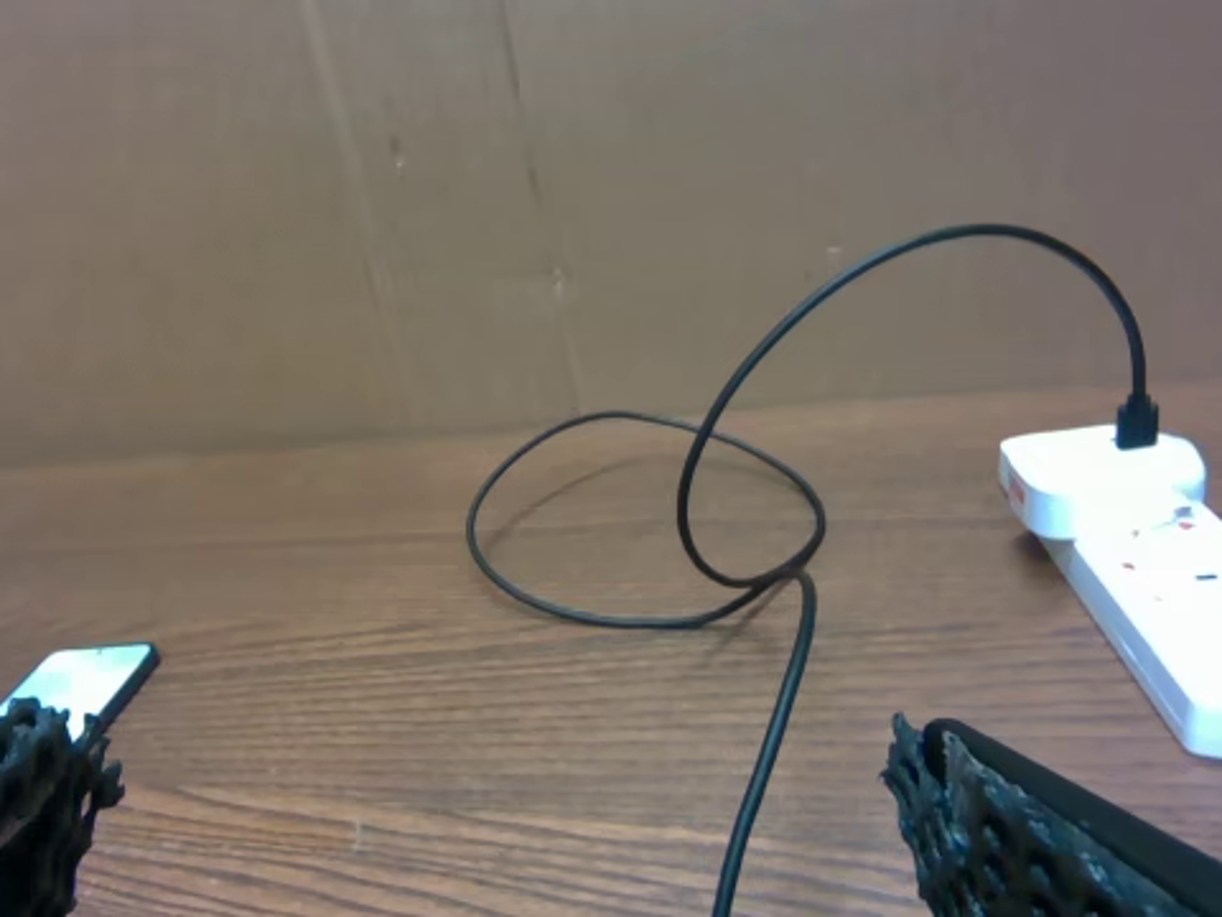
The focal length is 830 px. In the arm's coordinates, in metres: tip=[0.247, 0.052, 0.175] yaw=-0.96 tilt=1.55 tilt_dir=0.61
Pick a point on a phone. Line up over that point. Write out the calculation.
Phone: at (87, 686)
Going straight down, the gripper lands: below the image
Offset right in the image ≈ -0.272 m
Offset up in the image ≈ 0.274 m
Image right, in the arm's axes = (cos(yaw), sin(yaw)) = (cos(-0.96), sin(-0.96)) = (0.574, -0.819)
Image up, in the arm's axes = (-sin(yaw), cos(yaw)) = (0.819, 0.574)
Move = offset right × image right + offset up × image up = -0.272 × (0.574, -0.819) + 0.274 × (0.819, 0.574) = (0.068, 0.380) m
Target = tip + move = (0.247, 0.052) + (0.068, 0.380) = (0.315, 0.432) m
Distance to move = √(0.068² + 0.380²) = 0.386 m
Lined up already (within 0.02 m)? 0.386 ≥ 0.02, so no
